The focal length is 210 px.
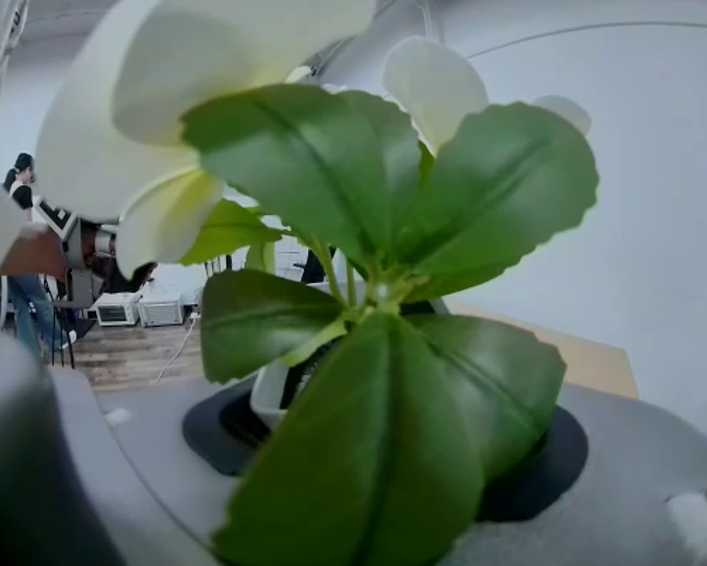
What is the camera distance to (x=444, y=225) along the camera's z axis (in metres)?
0.07

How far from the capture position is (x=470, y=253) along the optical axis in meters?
0.07

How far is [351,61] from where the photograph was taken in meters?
1.51

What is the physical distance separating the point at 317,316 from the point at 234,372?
0.04 metres

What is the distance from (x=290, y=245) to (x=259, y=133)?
260.4 cm

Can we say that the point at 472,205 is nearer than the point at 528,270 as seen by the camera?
Yes

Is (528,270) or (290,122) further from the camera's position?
(528,270)

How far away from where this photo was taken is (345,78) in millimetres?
1623

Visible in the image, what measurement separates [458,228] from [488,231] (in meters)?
0.01

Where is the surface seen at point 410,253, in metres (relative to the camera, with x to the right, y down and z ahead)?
(0.021, -0.011, 0.076)

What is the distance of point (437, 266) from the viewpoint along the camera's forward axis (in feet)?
0.24

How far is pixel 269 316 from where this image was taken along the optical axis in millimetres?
86

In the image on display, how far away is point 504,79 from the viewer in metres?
0.60

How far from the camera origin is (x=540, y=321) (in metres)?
0.68

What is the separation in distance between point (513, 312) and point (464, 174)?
98.2cm

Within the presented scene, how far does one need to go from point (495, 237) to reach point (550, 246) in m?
0.91

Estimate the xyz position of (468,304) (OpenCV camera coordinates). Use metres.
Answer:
(0.546, 0.113, 0.940)

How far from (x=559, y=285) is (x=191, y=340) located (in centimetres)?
255.3

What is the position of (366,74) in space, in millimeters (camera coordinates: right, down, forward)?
(71, -1800, 1370)

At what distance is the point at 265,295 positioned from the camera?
0.09 m

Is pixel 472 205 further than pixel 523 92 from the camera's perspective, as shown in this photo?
No
